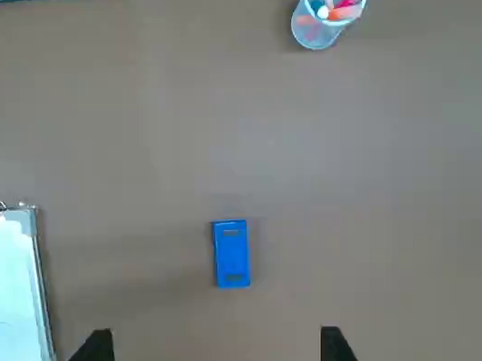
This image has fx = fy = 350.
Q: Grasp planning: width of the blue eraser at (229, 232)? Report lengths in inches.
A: 2.0 in
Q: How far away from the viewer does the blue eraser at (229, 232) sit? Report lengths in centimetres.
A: 55.7 cm
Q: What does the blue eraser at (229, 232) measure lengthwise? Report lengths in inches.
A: 4.3 in
